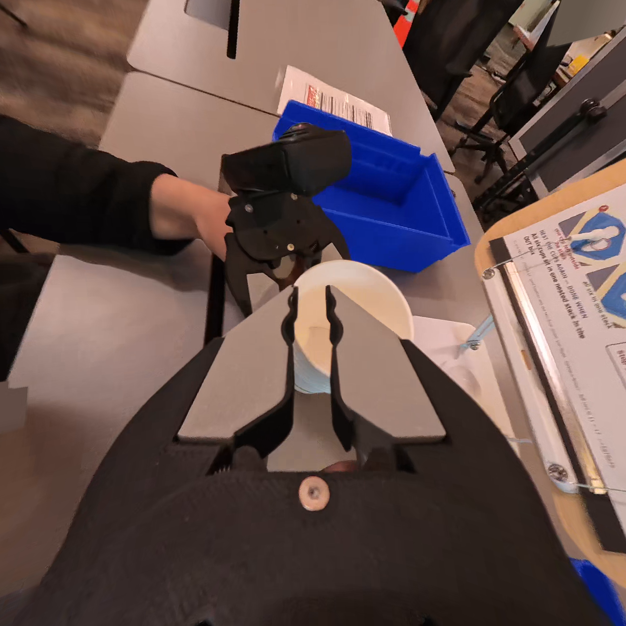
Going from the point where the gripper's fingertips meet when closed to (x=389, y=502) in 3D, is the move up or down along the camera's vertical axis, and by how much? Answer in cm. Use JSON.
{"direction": "down", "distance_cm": 5.0}

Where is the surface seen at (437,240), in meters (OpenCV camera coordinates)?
(0.180, -0.106, 0.381)

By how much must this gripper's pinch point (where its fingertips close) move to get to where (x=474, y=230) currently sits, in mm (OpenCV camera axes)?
(382, -182, 468)

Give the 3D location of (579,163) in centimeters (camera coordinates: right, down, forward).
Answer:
(59.3, -33.2, 58.4)

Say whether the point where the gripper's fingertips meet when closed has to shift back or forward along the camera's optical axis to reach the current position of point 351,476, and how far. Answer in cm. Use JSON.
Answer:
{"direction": "back", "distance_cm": 10.0}

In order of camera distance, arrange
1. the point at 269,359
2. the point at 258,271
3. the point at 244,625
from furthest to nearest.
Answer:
1. the point at 258,271
2. the point at 269,359
3. the point at 244,625

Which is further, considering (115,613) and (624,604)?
(624,604)

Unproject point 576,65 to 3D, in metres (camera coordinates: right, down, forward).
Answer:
(2.075, -1.944, 2.065)

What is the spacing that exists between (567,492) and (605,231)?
23.4 centimetres

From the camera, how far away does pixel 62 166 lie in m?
0.250

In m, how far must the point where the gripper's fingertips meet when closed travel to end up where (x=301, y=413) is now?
0.205

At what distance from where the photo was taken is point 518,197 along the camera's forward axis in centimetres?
256.3

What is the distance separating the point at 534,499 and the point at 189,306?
32.8 centimetres

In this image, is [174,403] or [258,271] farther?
[258,271]

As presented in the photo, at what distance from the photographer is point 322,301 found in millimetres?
210

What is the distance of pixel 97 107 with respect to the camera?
133.4 centimetres

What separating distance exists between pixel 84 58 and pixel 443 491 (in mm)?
2373

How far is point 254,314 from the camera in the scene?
0.108m

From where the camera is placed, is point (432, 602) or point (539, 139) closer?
point (432, 602)

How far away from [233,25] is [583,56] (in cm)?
303.7

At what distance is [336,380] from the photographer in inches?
3.08

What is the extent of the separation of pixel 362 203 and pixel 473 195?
7.948ft

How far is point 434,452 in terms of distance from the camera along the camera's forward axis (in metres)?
0.061

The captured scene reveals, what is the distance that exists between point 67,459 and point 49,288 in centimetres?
17.0

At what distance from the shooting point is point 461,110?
314.9cm

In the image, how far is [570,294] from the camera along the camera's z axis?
249 millimetres

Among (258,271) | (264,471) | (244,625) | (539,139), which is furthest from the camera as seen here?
(539,139)
